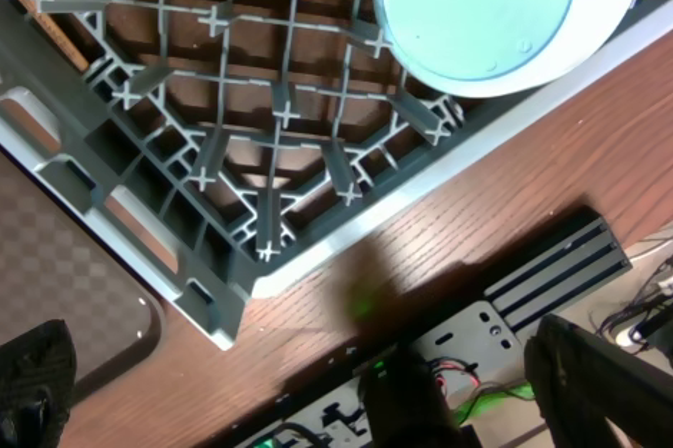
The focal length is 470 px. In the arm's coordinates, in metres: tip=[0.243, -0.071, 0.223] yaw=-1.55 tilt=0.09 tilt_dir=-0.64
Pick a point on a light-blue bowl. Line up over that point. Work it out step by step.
Light-blue bowl: at (484, 5)
Where the gripper would land: (276, 123)
Offset right in the image ~ 0.089 m
Offset up in the image ~ 0.071 m
Image right, in the arm's axes = (cos(yaw), sin(yaw)) = (cos(-1.55), sin(-1.55)) = (0.021, -1.000)
Image up, in the arm's axes = (-sin(yaw), cos(yaw)) = (1.000, 0.021)
Move = offset right * image right + offset up * image up = 0.089 * (0.021, -1.000) + 0.071 * (1.000, 0.021) = (0.073, -0.088) m
Goal = tip + move = (0.243, -0.071) + (0.073, -0.088) = (0.316, -0.159) m
Distance to move = sqrt(0.073**2 + (-0.088)**2) = 0.114 m
Lined up already (within 0.02 m)? 0.114 >= 0.02, so no
